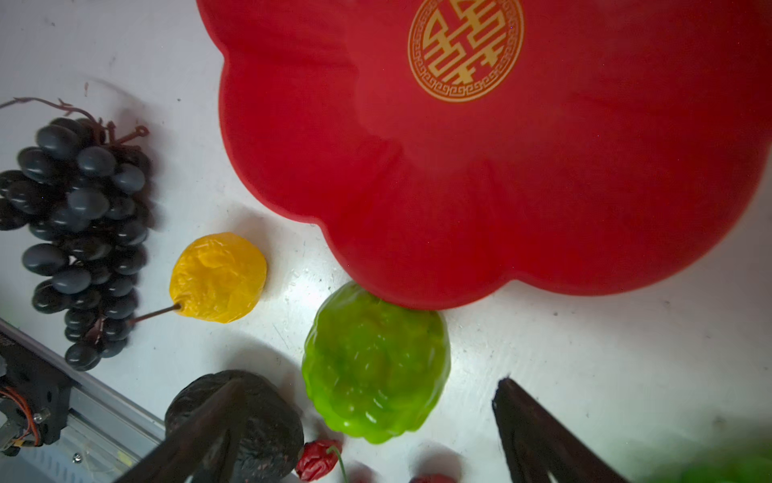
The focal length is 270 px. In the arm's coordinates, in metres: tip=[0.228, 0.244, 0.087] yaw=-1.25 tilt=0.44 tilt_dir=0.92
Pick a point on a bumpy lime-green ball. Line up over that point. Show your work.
Bumpy lime-green ball: at (376, 361)
Going straight down, the gripper lands at: (380, 364)
Error right in the picture ≈ -0.002 m
Error up in the picture ≈ 0.001 m
Picture right, in the arm's axes = (cos(yaw), sin(yaw)) = (cos(-1.25), sin(-1.25)) = (0.315, -0.949)
Picture up, in the arm's axes = (-sin(yaw), cos(yaw)) = (0.949, 0.315)
Move = error right * picture right + error up * picture up = -0.002 * (0.315, -0.949) + 0.001 * (0.949, 0.315) = (0.000, 0.002) m
Target = tip + move = (0.228, 0.244) + (0.000, 0.002) = (0.228, 0.246) m
Length of the move = sqrt(0.000^2 + 0.002^2) = 0.002 m
Lined up before moving (within 0.02 m)? 0.002 < 0.02, so yes
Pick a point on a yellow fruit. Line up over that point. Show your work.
Yellow fruit: at (221, 269)
Going straight down, the gripper lands at: (380, 364)
Error right in the picture ≈ -0.099 m
Error up in the picture ≈ 0.028 m
Picture right, in the arm's axes = (cos(yaw), sin(yaw)) = (cos(-1.25), sin(-1.25)) = (0.315, -0.949)
Picture up, in the arm's axes = (-sin(yaw), cos(yaw)) = (0.949, 0.315)
Move = error right * picture right + error up * picture up = -0.099 * (0.315, -0.949) + 0.028 * (0.949, 0.315) = (-0.005, 0.103) m
Target = tip + move = (0.228, 0.244) + (-0.005, 0.103) = (0.223, 0.347) m
Length of the move = sqrt((-0.005)^2 + 0.103^2) = 0.103 m
Lined up before moving (within 0.02 m)? 0.103 >= 0.02, so no
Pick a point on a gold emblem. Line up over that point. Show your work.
Gold emblem: at (465, 42)
Going straight down, the gripper lands at: (380, 364)
Error right in the picture ≈ 0.034 m
Error up in the picture ≈ 0.146 m
Picture right, in the arm's axes = (cos(yaw), sin(yaw)) = (cos(-1.25), sin(-1.25)) = (0.315, -0.949)
Picture up, in the arm's axes = (-sin(yaw), cos(yaw)) = (0.949, 0.315)
Move = error right * picture right + error up * picture up = 0.034 * (0.315, -0.949) + 0.146 * (0.949, 0.315) = (0.149, 0.014) m
Target = tip + move = (0.228, 0.244) + (0.149, 0.014) = (0.377, 0.258) m
Length of the move = sqrt(0.149^2 + 0.014^2) = 0.150 m
Lined up before moving (within 0.02 m)? 0.150 >= 0.02, so no
